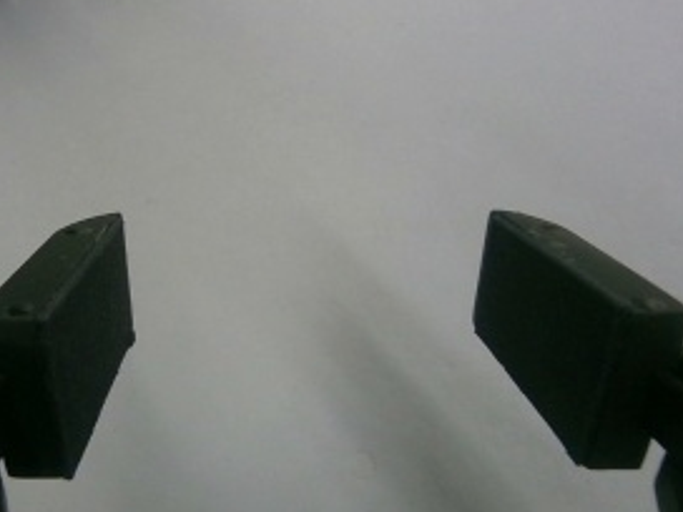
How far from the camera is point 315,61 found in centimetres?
22.9

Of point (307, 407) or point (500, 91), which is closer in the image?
point (307, 407)

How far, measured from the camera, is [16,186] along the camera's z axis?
21.7cm

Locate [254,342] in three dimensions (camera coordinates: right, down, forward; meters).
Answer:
(-0.027, 0.027, 0.165)

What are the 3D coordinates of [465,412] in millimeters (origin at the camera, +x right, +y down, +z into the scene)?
(32, 41, 147)

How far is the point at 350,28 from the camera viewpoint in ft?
0.777

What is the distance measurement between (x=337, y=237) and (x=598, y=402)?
0.361ft

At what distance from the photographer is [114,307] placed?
0.296ft

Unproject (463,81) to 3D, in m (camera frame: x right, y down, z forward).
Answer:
(0.044, -0.065, 0.211)

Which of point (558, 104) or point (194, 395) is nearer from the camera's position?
point (194, 395)

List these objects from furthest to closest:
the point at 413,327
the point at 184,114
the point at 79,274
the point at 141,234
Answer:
the point at 184,114 > the point at 141,234 > the point at 413,327 > the point at 79,274

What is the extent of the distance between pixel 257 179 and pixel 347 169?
33mm

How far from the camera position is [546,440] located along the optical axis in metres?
0.141

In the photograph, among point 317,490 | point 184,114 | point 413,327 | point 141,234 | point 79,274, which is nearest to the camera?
point 79,274

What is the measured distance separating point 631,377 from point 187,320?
12.8cm

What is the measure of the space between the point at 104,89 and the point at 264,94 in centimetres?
8.1

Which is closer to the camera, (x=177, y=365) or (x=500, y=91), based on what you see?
(x=177, y=365)

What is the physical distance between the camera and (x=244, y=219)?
19.1cm

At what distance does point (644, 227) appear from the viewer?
0.557ft

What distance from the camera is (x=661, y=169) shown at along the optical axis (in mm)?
179

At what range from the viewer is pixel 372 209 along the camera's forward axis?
0.608 ft

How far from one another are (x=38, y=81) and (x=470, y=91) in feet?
0.668

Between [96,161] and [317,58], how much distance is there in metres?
0.102
